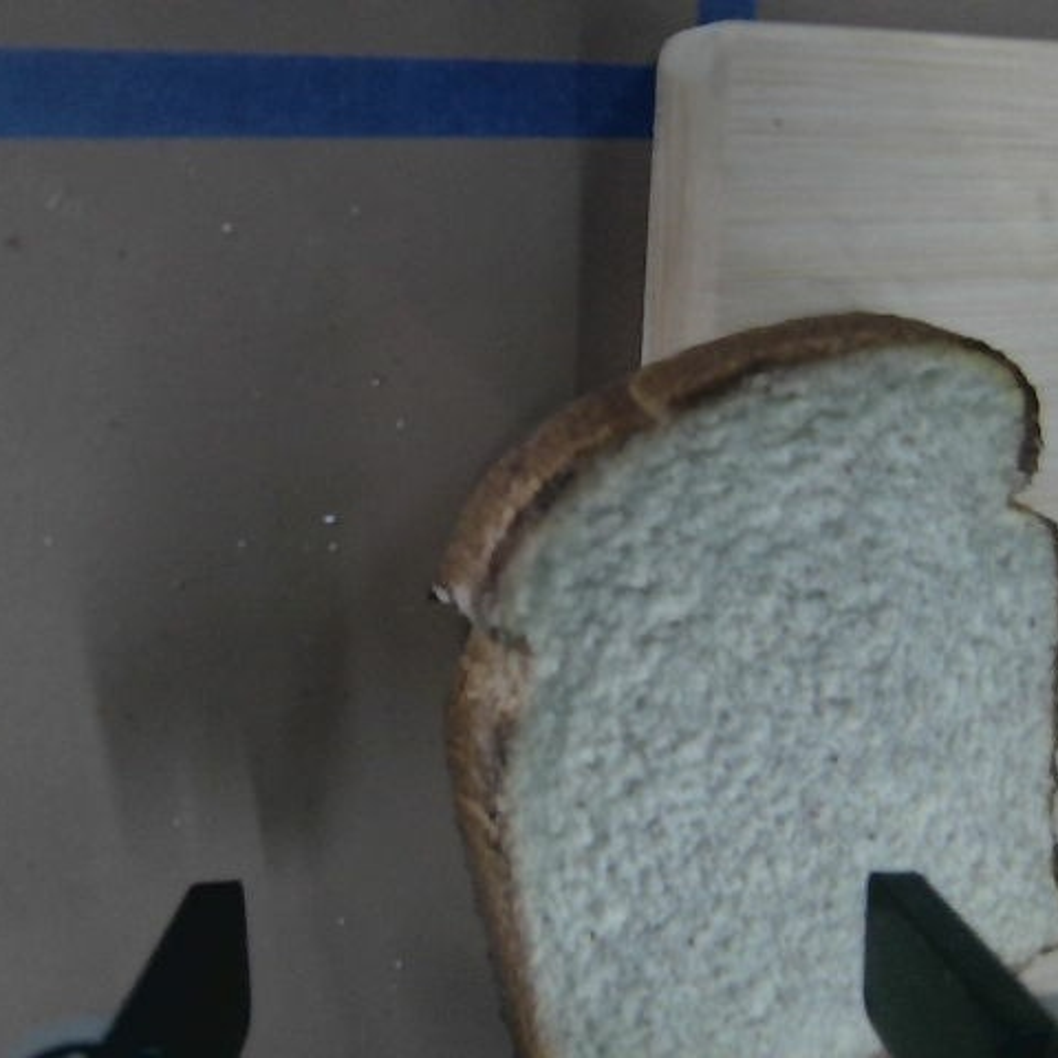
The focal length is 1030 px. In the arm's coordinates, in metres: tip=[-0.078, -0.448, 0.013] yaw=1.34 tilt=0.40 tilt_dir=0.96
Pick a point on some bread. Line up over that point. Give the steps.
Bread: pixel (759, 589)
Spot straight below the gripper: (547, 898)
Offset right in the image ≈ 0.028 m
Offset up in the image ≈ 0.050 m
Image right, in the arm's axes = (cos(yaw), sin(yaw)) = (cos(1.34), sin(1.34)) = (0.229, 0.973)
Image up, in the arm's axes = (-sin(yaw), cos(yaw)) = (-0.973, 0.229)
Move = offset right × image right + offset up × image up = 0.028 × (0.229, 0.973) + 0.050 × (-0.973, 0.229) = (-0.042, 0.039) m
Goal = tip + move = (-0.078, -0.448) + (-0.042, 0.039) = (-0.120, -0.409) m
Distance to move = √((-0.042)² + 0.039²) = 0.057 m
Lined up to begin with (within 0.02 m)? 0.057 ≥ 0.02, so no
